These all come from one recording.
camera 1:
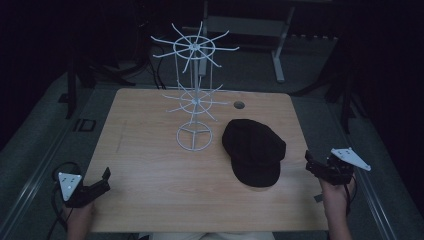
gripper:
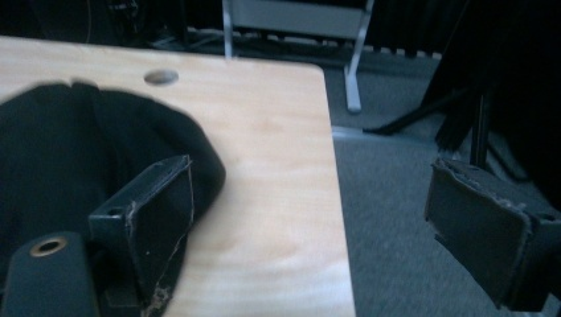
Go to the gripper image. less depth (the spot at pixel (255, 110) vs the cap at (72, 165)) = The cap at (72, 165)
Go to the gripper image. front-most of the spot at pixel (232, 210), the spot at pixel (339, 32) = The spot at pixel (232, 210)
